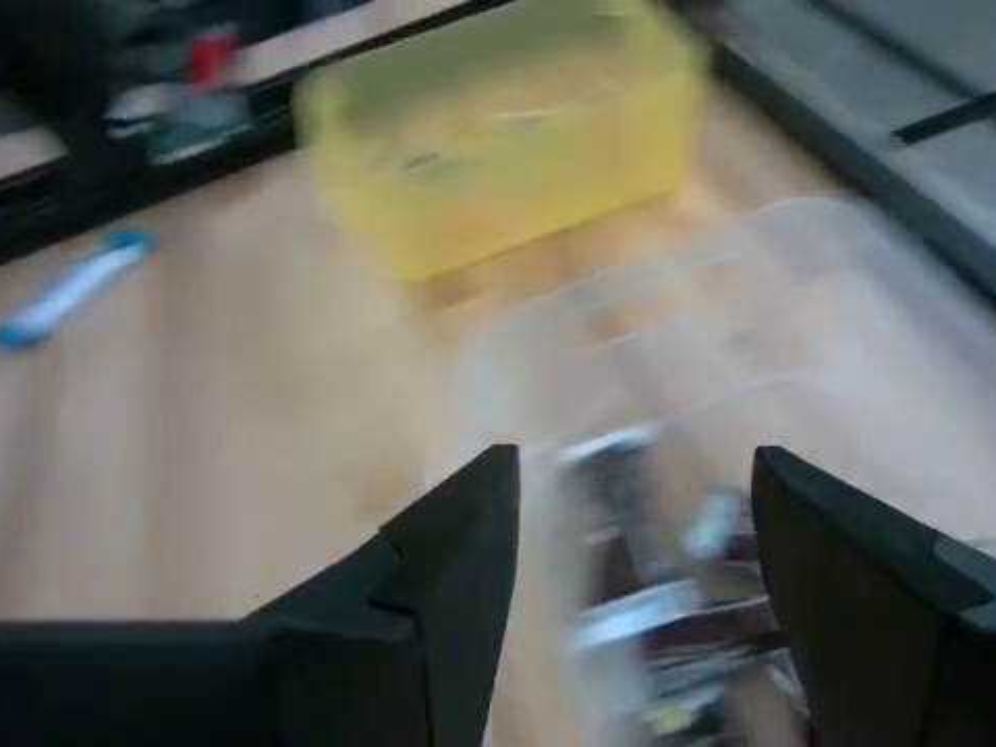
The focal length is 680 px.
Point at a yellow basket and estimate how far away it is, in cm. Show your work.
Position in the image: (451, 185)
Edge pixels: (325, 190), (703, 57)
Span in pixels = sqrt((703 - 325)^2 + (190 - 57)^2) = 401 px
Actual span ≈ 18.4 cm
Depth = focal length * actual span / span in pixels = 680 * 18.4 / 401 = 31.2 cm
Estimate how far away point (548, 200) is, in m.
0.335
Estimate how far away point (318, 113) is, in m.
0.349
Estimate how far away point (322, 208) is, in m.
0.405
